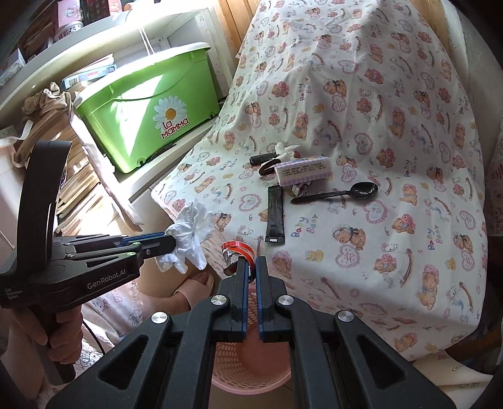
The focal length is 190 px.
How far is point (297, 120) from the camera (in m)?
0.295
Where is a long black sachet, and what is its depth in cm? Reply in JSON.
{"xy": [275, 219], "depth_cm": 23.1}
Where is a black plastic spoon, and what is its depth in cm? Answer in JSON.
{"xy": [339, 193], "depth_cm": 22.6}
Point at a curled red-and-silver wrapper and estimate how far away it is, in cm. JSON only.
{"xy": [237, 250], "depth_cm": 12.0}
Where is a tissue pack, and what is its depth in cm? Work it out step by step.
Position in the image: (303, 170)
Endpoints: (301, 158), (306, 182)
Size in the image = √((306 − 301)² + (182 − 158)²) = 25 px
Real size ≈ 3.1 cm
Depth = focal length × real size / size in the image = 190 × 3.1 / 25 = 23.6 cm
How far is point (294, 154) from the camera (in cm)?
32.1
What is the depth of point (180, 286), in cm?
62.1
